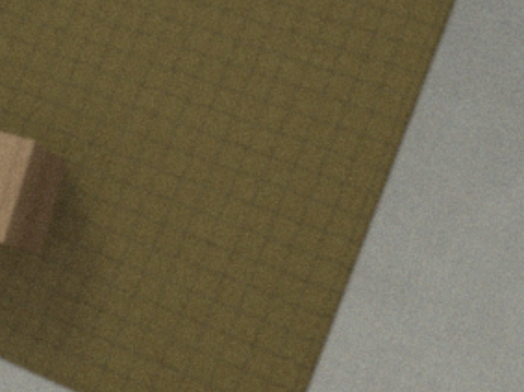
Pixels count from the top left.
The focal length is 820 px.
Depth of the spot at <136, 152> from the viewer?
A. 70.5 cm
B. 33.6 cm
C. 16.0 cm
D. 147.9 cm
B

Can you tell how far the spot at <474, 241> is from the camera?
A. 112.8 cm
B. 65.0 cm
A

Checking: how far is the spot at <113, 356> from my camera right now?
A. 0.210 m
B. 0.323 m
B

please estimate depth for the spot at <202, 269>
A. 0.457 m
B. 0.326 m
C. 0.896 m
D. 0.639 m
B

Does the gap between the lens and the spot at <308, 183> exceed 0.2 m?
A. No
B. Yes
B

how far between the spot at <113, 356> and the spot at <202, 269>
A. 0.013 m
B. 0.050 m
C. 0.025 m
B

